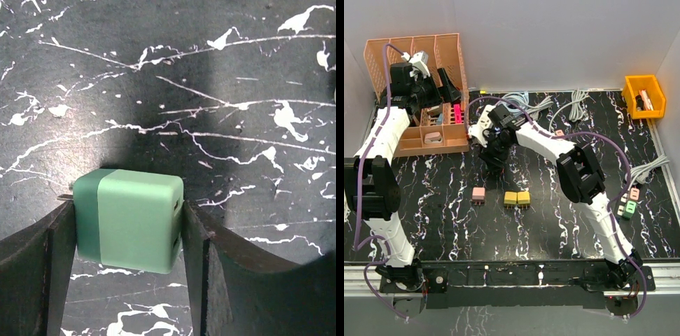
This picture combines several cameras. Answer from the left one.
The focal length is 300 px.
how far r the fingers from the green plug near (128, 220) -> 2.0 cm
